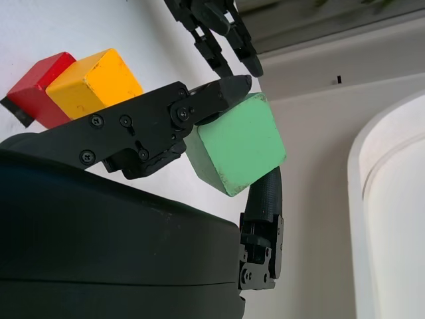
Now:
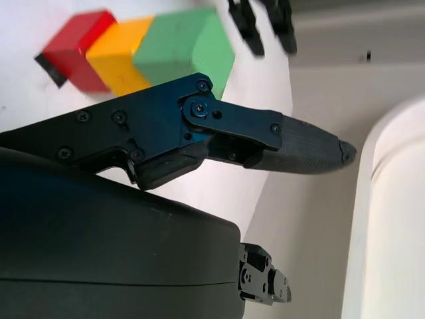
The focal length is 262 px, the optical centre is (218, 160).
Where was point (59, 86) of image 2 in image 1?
[26, 126]
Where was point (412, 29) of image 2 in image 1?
[371, 53]
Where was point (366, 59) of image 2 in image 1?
[337, 83]
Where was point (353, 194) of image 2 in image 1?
[349, 209]
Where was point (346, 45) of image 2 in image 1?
[316, 74]
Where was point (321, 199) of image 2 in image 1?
[317, 219]
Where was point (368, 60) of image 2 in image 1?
[339, 83]
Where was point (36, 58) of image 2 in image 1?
[1, 102]
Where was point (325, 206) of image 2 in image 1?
[323, 226]
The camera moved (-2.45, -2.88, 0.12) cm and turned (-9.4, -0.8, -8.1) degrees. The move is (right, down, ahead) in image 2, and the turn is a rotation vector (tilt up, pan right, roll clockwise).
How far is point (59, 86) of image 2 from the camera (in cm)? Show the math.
Match in image 1: (26, 126)
Lens distortion: small
Corrected for the turn = (26, 126) rotated by (9.4, 0.8, 8.1) degrees = (33, 54)
Parallax in y = 54 - 86 = -32 px
Pixels from centre = 54 - 160 = -106 px
Depth = (focal length · move down - pixels from centre · move ahead) / parallax = (262 · (-2.88) - (-106) · 0.12) / (-32) = (-754.56 - (-12.72)) / (-32) = -741.84 / (-32) = 23.2 cm
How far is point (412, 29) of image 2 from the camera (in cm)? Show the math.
Match in image 1: (371, 53)
Lens distortion: small
Corrected for the turn = (371, 53) rotated by (9.4, 0.8, 8.1) degrees = (406, 24)
Parallax in x = 406 - 412 = -6 px, too small to triangulate
Estimated depth ≈ 134.3 cm
